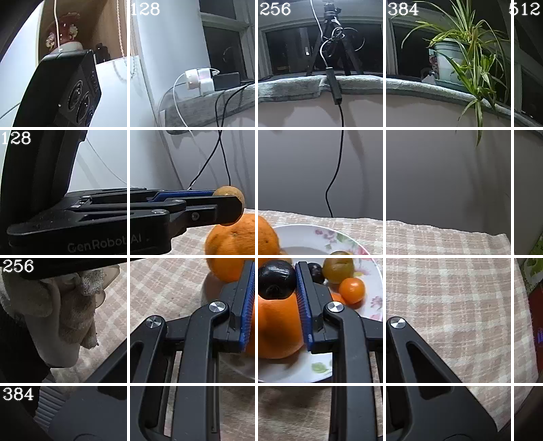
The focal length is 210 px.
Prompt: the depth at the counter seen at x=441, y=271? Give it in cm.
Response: 18.6 centimeters.

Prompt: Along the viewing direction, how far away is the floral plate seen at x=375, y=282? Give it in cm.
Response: 17.2 centimeters.

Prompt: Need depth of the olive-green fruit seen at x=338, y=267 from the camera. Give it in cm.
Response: 18.5 centimeters.

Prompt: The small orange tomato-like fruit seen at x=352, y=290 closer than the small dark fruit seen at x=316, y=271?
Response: Yes.

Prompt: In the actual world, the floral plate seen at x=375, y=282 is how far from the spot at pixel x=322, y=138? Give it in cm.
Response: 30.0 centimeters.

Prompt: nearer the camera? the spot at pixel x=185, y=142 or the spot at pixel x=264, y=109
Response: The spot at pixel x=264, y=109.

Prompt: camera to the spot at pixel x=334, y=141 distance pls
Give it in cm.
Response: 37.8 centimeters.

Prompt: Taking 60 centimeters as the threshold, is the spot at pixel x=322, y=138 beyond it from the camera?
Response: No.

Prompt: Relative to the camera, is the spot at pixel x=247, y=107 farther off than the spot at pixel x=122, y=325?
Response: Yes.

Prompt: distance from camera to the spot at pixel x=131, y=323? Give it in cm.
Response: 19.5 centimeters.

